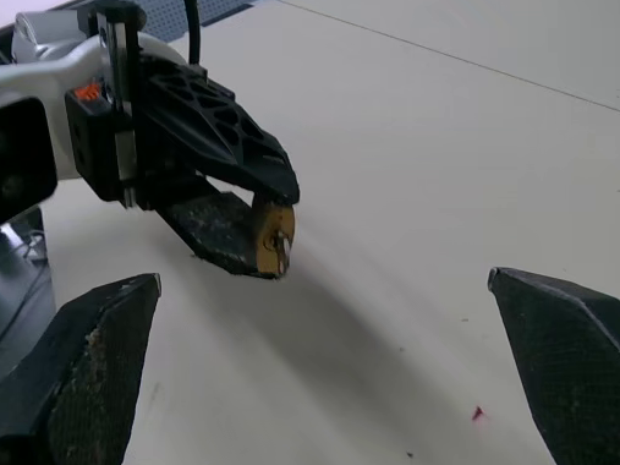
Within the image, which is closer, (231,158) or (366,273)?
(231,158)

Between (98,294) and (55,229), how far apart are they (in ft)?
1.11

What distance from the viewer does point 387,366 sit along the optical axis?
222 millimetres

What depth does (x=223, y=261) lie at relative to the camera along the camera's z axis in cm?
16.3

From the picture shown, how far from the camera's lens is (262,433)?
0.21m

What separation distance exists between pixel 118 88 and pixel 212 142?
0.05 meters

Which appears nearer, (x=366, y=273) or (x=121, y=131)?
(x=121, y=131)

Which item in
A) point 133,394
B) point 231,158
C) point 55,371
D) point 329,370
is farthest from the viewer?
point 329,370

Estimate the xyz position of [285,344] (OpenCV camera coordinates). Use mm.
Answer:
(-13, 57, 244)

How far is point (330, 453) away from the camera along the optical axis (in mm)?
198

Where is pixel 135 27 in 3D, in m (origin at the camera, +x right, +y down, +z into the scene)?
(-0.060, -0.070, 0.162)

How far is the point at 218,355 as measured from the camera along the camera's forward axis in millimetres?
248

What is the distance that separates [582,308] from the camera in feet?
0.24

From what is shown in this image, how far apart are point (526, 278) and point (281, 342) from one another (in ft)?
0.55

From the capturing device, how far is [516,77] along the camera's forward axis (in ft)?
1.26

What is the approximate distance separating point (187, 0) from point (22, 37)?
8.0 cm

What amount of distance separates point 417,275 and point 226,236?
0.13 meters

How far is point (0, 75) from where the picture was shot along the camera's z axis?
0.17 m

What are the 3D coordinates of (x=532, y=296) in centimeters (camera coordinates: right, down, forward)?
(4.0, 1.2, 8.9)

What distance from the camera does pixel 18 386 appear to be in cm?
5.7

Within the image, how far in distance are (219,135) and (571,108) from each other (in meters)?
0.29

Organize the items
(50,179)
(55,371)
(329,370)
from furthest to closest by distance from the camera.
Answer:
1. (329,370)
2. (50,179)
3. (55,371)

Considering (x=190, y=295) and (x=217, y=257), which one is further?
(x=190, y=295)
